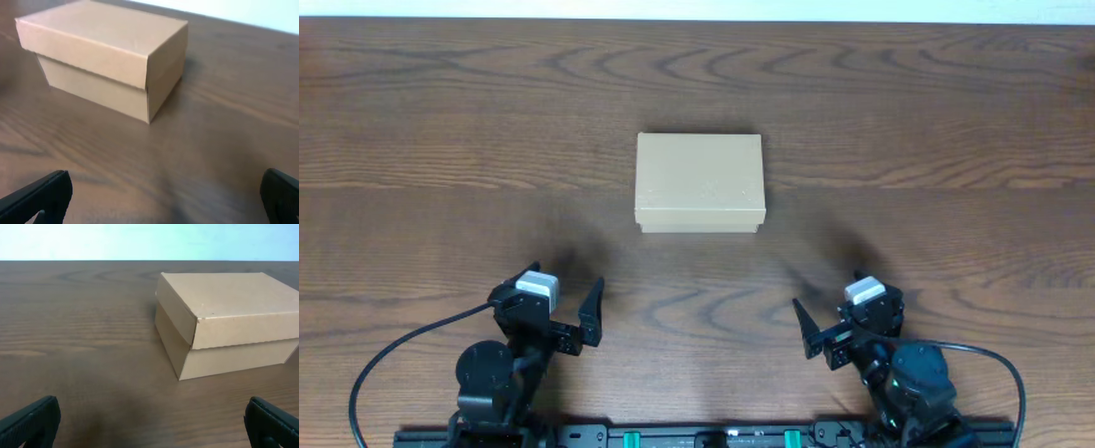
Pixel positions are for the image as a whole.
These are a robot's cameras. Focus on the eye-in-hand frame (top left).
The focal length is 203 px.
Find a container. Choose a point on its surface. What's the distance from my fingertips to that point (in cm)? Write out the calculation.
Where the fingertips would meet: pixel (163, 185), depth ≈ 9.5 cm
Container: pixel (104, 53), depth ≈ 22.4 cm
Forward = object depth - fingertip depth = 22.4 - 9.5 = 12.9 cm
Right of the fingertips ≈ -6.6 cm
Down from the fingertips ≈ -9.9 cm
Straight-line distance = sqrt(forward^2 + right^2 + down^2) = sqrt(12.9^2 + (-6.6)^2 + (-9.9)^2) = 17.5 cm
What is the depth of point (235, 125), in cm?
29.3
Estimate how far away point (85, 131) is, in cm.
27.7
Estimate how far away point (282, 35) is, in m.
0.50
